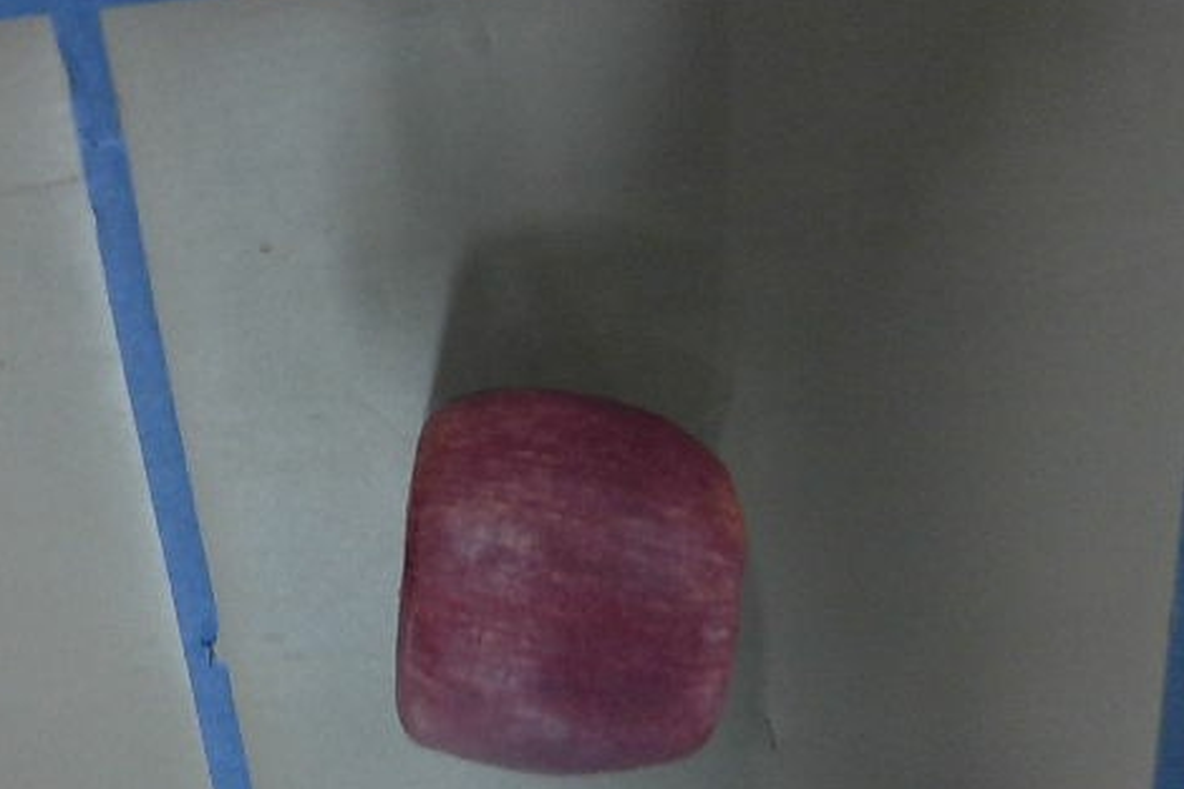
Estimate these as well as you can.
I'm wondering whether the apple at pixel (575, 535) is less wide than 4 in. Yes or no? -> Yes
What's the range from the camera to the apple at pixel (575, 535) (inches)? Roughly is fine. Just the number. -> 8
